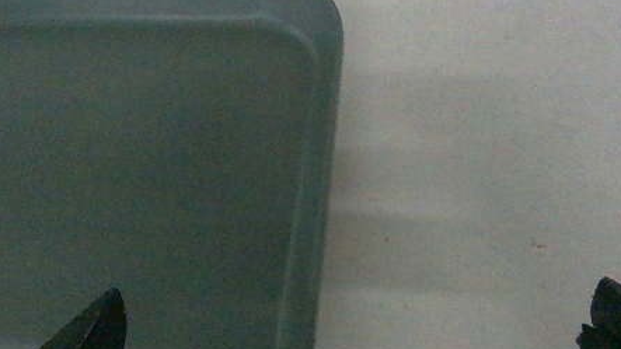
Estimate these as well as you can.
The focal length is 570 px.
Input: Along the gripper's forward direction, how far do the fingertips have left to the tray? (in millimeters) Tell me briefly.
Output: Roughly 59 millimeters.
Input: hand lined up w/ the tray to within 30 millimeters? Yes or no?
Output: No.
